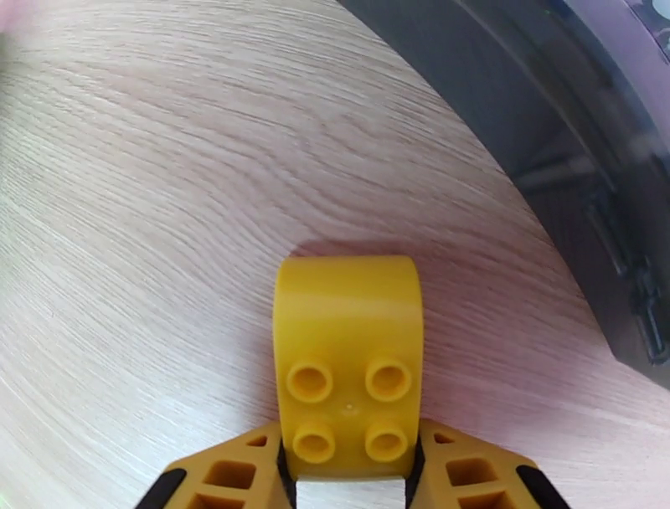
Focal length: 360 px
**what is distance of the yellow brick at (350, 335) to the camera**
Approximately 72 mm.

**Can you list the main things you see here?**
yellow toy brick, gripper fingers, dark curved object, wooden surface

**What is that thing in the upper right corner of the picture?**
It's a dark, glossy object with a curved edge, though I can't tell exactly what it is.

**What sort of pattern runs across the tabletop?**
wavy wood grain

**Tell me how far it is between the spot at (131, 460) and the yellow brick at (350, 335).**
About 103 mm apart.

**What's the z-distance of the spot at (476, 459) from the camera?**
I'd say 66 mm.

**Give me the depth of the spot at (558, 43).**
Approximately 32 mm.

